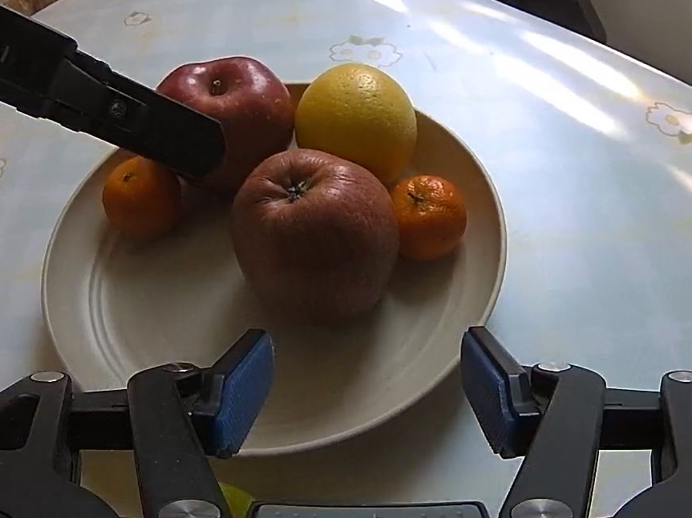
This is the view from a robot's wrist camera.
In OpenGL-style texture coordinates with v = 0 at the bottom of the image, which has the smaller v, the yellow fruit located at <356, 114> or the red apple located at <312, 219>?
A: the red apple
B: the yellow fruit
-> A
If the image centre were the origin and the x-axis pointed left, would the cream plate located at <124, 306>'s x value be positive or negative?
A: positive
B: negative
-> A
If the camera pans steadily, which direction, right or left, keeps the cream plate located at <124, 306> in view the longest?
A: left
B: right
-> A
